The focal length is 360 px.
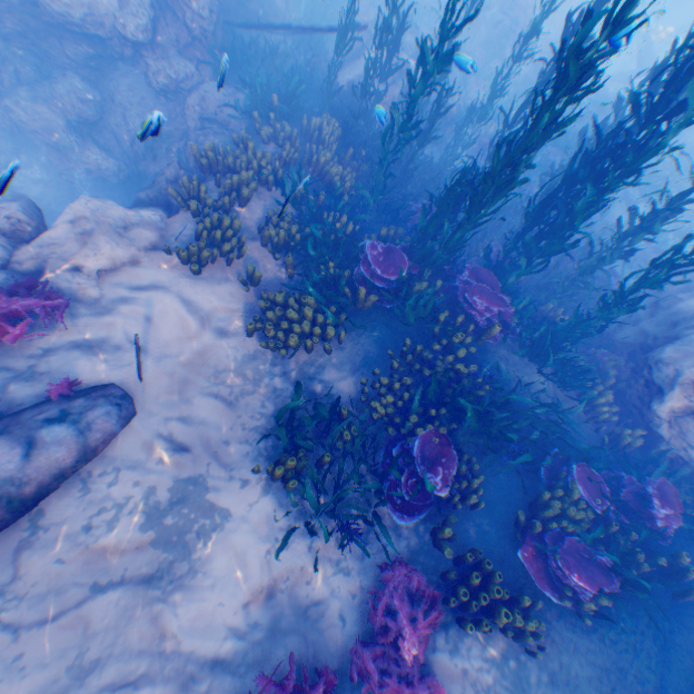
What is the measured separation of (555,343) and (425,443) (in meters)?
4.35

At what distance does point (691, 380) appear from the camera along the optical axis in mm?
7427

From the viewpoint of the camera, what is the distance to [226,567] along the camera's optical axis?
17.2 ft

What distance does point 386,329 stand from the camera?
25.1 ft

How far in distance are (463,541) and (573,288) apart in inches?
319

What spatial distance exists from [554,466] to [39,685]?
8.47 meters

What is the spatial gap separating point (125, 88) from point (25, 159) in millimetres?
4550

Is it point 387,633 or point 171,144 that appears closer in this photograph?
point 387,633

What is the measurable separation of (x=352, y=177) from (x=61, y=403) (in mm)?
8334

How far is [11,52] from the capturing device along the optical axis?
11.6 meters

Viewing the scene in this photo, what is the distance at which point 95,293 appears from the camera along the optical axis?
253 inches

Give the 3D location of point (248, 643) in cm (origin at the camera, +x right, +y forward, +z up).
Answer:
(-134, 487, -404)

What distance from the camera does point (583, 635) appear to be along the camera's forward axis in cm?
570

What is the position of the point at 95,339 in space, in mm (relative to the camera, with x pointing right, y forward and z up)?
(-4311, 6089, 126)

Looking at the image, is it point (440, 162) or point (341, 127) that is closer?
point (341, 127)

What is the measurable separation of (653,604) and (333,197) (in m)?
10.4

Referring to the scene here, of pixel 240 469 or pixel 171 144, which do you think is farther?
pixel 171 144

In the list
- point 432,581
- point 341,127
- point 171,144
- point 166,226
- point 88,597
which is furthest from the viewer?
point 171,144

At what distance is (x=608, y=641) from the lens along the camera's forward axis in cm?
569

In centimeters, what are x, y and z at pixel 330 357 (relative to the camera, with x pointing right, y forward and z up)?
(-34, 739, -22)

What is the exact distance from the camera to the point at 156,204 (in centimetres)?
872

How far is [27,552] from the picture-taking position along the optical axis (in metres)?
4.60

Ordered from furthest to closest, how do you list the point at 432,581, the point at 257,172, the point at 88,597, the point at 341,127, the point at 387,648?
1. the point at 341,127
2. the point at 257,172
3. the point at 432,581
4. the point at 387,648
5. the point at 88,597
